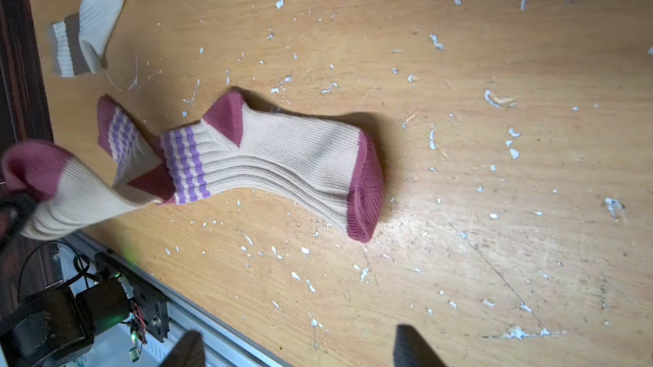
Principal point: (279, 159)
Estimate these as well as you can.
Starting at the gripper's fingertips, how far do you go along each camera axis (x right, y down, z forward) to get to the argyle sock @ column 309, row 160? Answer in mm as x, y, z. (15, -48, 161)
